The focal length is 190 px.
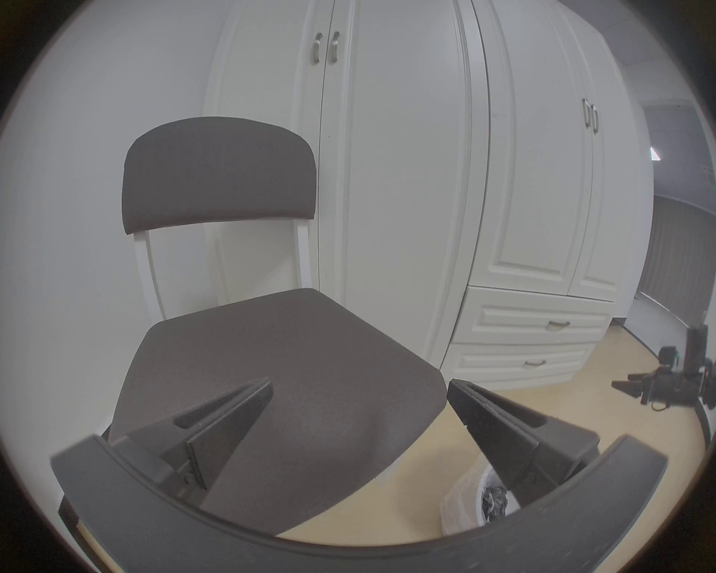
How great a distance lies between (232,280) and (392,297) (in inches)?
19.67

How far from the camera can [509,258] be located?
0.430m

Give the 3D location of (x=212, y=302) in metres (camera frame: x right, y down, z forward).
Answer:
(-0.689, 0.072, 0.793)

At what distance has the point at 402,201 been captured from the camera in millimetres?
420

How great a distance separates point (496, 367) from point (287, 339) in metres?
0.711

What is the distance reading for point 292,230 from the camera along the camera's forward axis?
472 mm

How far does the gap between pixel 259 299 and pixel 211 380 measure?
0.212m

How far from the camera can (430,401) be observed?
0.179 metres

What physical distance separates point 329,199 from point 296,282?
242 millimetres

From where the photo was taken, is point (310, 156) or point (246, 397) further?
point (310, 156)

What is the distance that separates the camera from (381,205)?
0.430m

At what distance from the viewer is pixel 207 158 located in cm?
24.7

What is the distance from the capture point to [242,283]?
0.554m

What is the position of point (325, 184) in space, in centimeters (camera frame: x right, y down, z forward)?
(-7.5, -24.4, 42.3)

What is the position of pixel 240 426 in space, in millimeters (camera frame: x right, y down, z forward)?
(-50, 60, 63)

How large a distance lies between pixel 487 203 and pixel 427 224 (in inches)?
6.35

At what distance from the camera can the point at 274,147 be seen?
0.317m

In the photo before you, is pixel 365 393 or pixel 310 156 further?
pixel 310 156

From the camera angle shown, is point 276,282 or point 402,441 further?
point 276,282

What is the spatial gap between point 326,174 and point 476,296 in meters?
0.496

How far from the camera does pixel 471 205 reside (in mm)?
398

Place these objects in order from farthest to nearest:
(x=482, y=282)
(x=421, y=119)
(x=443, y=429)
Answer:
(x=443, y=429)
(x=482, y=282)
(x=421, y=119)

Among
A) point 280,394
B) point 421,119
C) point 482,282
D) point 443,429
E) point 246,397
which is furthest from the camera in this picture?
point 443,429
